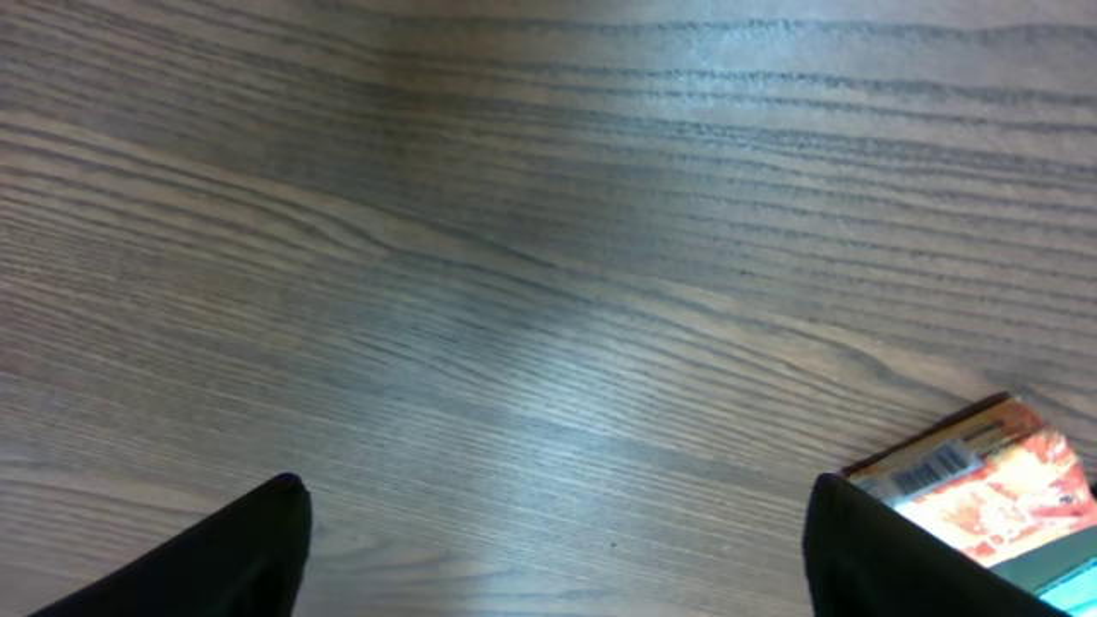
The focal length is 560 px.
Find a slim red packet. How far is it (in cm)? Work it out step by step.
Location: (984, 480)
Edge pixels: (944, 428), (1007, 559)
Size in pixels = sqrt((1007 - 944)^2 + (559 - 428)^2) = 145 px
True size ≈ 5.5 cm
Depth = focal length * true size / size in pixels = 560 * 5.5 / 145 = 21.2 cm
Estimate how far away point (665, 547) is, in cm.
26.0
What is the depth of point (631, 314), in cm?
20.9
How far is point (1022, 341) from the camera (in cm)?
20.6
